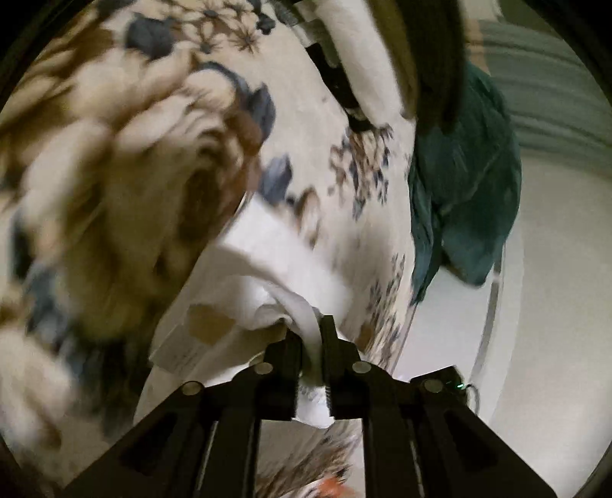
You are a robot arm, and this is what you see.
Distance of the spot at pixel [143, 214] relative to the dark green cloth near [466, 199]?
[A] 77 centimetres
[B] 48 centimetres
A
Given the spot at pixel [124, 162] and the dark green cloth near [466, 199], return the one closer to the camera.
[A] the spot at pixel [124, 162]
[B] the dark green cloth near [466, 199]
A
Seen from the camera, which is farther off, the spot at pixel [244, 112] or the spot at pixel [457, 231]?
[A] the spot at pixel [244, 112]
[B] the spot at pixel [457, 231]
B
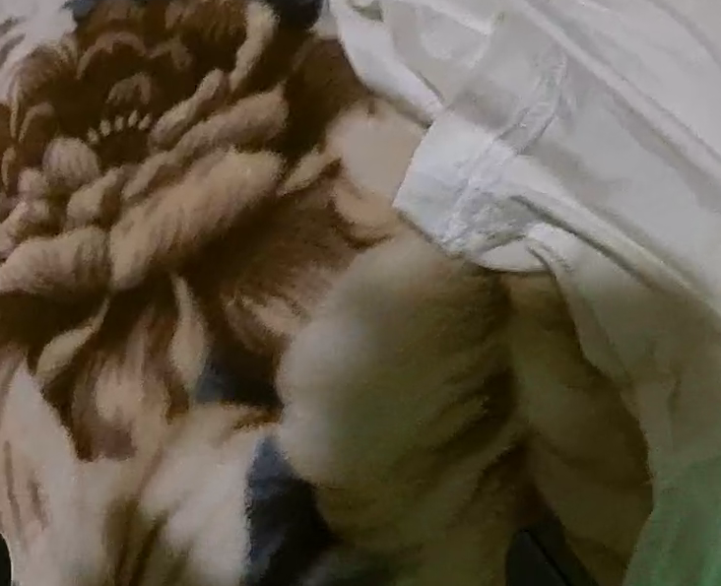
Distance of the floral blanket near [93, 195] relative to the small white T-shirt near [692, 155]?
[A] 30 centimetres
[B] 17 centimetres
B
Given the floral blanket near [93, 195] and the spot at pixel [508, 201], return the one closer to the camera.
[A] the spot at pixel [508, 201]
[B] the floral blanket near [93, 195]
A
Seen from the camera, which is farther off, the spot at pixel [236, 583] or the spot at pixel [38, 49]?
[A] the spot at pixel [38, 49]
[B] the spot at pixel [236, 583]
A
